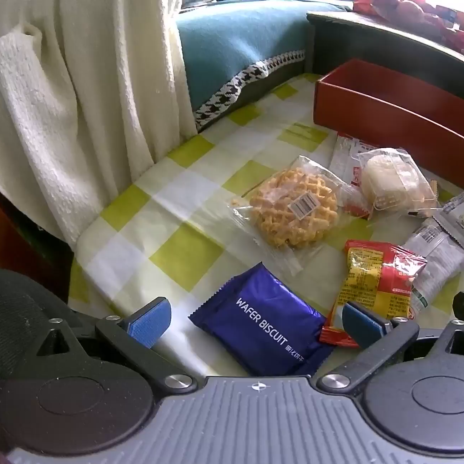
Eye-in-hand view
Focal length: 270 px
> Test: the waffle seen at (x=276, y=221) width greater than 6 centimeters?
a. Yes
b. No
a.
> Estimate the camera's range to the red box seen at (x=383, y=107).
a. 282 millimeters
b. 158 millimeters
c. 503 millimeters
a.
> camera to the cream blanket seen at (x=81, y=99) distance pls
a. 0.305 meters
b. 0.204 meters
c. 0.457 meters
b.
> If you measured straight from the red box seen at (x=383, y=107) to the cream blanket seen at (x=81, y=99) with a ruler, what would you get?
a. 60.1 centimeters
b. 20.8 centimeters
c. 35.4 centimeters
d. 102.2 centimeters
c.
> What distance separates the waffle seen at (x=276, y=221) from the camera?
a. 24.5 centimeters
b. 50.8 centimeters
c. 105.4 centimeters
a.
